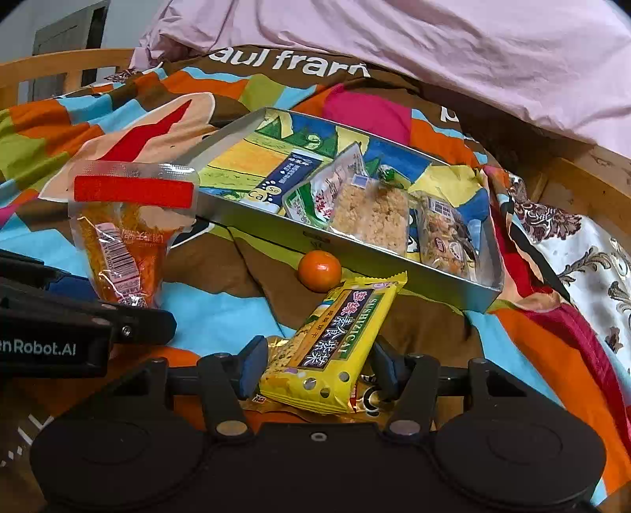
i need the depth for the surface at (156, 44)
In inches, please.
Estimated at 20.4 in.
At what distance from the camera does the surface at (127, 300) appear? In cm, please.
The depth is 12.6 cm.
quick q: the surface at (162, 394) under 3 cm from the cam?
no
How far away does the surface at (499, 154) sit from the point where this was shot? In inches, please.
Roughly 25.1 in from the viewpoint.
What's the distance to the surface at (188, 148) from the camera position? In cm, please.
Roughly 31.9 cm.
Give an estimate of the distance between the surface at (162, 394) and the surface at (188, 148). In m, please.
It's about 0.338 m.
